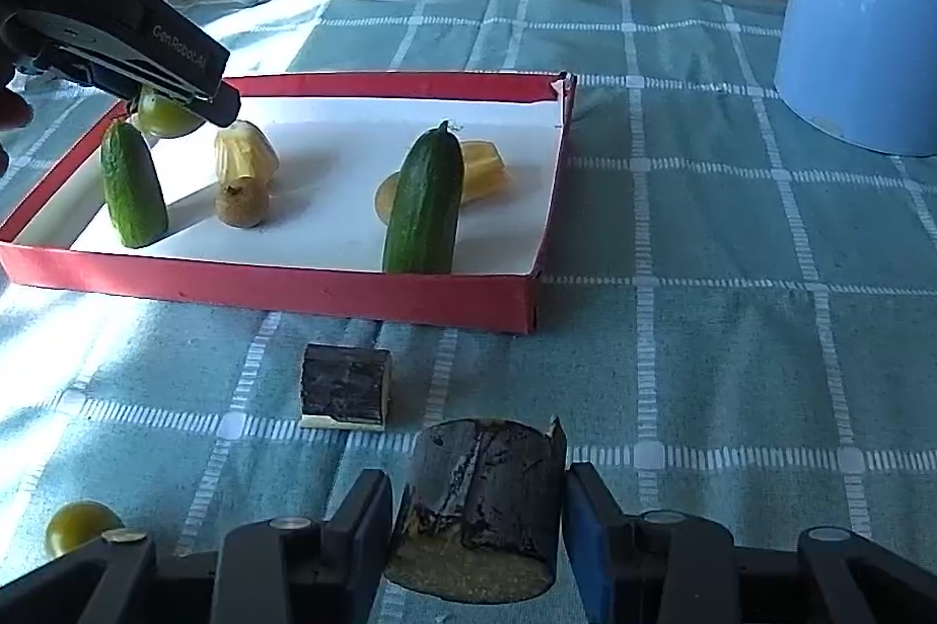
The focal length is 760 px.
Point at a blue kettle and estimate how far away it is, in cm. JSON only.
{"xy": [890, 52], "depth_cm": 41.1}
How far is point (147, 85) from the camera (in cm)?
25.9
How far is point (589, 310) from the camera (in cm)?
35.8
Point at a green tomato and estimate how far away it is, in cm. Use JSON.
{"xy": [79, 518], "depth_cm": 26.1}
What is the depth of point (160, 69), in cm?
22.7
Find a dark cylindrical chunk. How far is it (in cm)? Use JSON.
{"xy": [480, 514], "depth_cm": 12.4}
